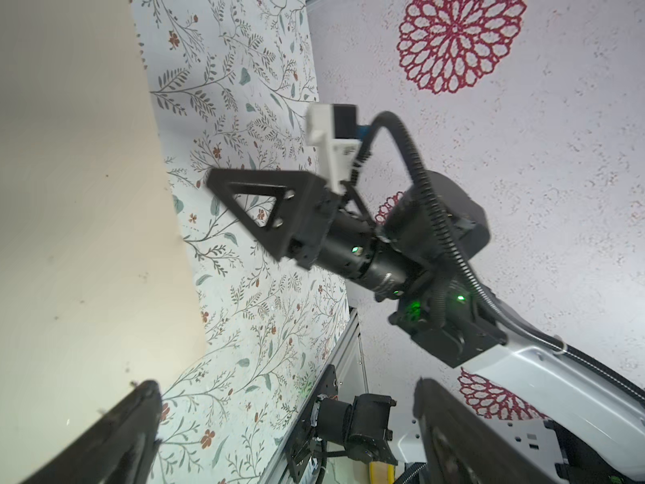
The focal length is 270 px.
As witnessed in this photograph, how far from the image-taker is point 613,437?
0.268m

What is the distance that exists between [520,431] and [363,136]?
1.269 ft

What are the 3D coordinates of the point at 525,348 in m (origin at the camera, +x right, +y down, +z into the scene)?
(0.176, 0.088, 0.259)

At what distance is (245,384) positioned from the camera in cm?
34.4

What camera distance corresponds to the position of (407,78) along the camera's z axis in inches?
23.82

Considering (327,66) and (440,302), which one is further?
(327,66)

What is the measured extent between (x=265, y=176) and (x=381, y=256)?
0.422ft

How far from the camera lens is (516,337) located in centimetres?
26.2

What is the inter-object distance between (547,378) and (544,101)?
490mm

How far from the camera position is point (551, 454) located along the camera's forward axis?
1.104ft

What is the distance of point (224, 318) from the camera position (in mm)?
315

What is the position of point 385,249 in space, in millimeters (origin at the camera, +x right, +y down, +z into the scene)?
(57, 6, 261)

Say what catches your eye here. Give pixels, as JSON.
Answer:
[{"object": "cover", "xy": [33, 209]}]

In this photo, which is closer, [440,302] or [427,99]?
[440,302]

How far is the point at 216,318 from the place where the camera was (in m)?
0.303

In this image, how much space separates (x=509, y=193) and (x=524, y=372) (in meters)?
0.434

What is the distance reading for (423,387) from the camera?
9.6cm

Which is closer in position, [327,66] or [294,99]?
[294,99]
